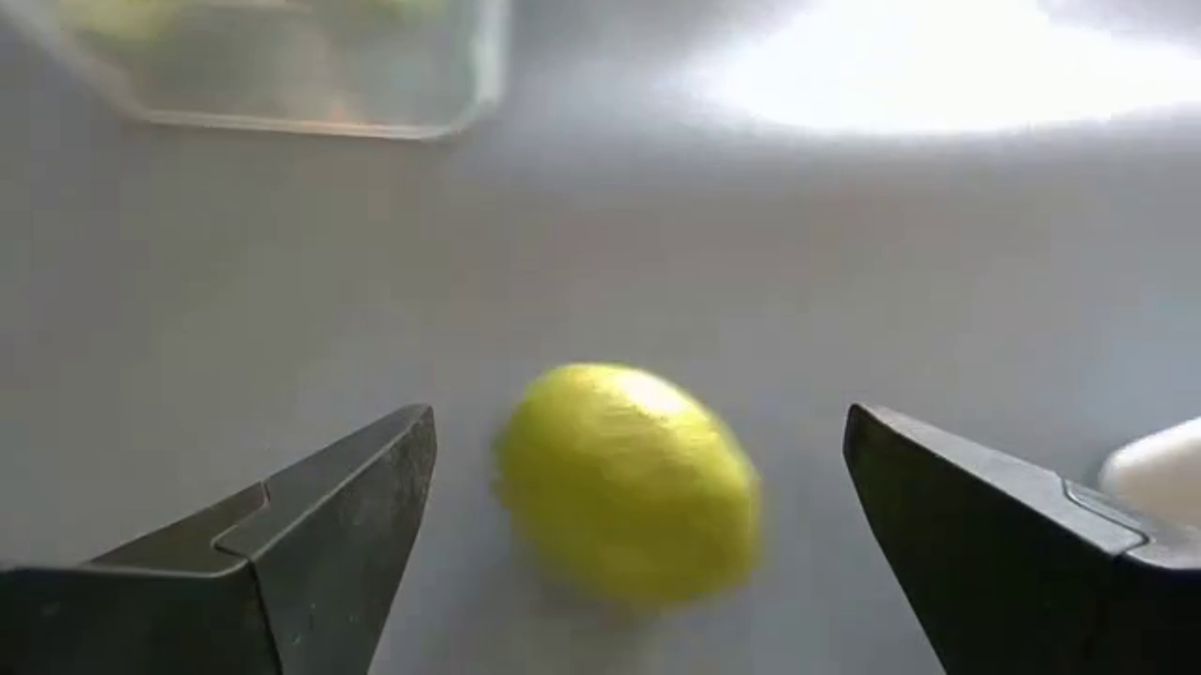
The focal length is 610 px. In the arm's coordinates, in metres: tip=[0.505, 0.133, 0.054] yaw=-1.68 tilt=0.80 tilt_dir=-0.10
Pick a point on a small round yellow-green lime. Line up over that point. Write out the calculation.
Small round yellow-green lime: at (629, 482)
Going straight down, the gripper lands at: (652, 465)
Gap right in the picture ≈ -0.005 m
Gap up in the picture ≈ -0.004 m
Picture right, in the arm's axes = (cos(yaw), sin(yaw)) = (cos(-1.68), sin(-1.68)) = (-0.109, -0.994)
Picture up, in the arm's axes = (-sin(yaw), cos(yaw)) = (0.994, -0.109)
Move = gap right · picture right + gap up · picture up = -0.005 · (-0.109, -0.994) + (-0.004) · (0.994, -0.109) = (-0.003, 0.005) m
Goal = tip + move = (0.505, 0.133) + (-0.003, 0.005) = (0.502, 0.138) m
Distance to move = √((-0.003)² + 0.005²) = 0.006 m
Lined up before moving (within 0.02 m)? 0.006 < 0.02, so yes
